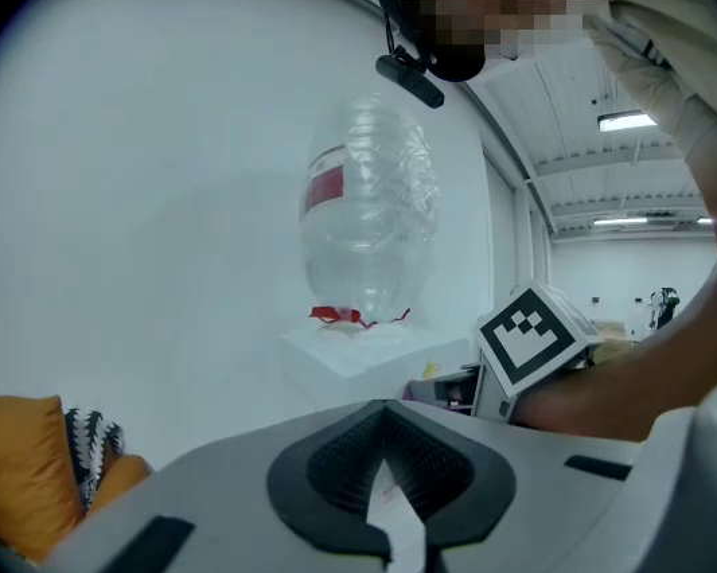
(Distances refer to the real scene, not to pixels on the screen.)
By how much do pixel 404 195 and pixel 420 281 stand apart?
142 mm

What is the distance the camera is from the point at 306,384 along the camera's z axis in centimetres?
27.4

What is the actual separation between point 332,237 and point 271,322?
29.1 cm

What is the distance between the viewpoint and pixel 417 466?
68 millimetres

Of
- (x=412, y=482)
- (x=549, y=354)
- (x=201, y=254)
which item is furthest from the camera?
(x=201, y=254)

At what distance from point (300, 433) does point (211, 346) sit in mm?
455

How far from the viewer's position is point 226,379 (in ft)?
1.327

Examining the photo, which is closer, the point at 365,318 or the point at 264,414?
the point at 365,318

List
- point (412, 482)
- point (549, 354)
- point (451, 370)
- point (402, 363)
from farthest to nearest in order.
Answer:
point (451, 370) > point (402, 363) > point (549, 354) > point (412, 482)

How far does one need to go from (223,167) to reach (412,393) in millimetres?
616

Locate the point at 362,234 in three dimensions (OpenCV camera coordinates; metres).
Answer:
(0.005, -0.074, 0.285)

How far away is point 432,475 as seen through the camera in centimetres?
6.0

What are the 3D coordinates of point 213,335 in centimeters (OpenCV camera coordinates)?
(-32.8, 10.5, 40.4)

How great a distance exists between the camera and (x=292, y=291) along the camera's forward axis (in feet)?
1.642

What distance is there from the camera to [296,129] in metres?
0.521

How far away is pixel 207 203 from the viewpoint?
15.98 inches

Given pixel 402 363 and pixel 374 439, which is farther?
pixel 402 363

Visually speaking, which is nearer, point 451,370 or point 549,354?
point 549,354

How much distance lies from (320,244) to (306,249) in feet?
0.131

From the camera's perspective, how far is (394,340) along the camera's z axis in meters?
0.288

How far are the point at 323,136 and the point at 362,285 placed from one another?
0.932ft

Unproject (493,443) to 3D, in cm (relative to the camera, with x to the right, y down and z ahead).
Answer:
(4.8, 5.8, 5.3)

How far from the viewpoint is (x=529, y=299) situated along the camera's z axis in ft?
0.383
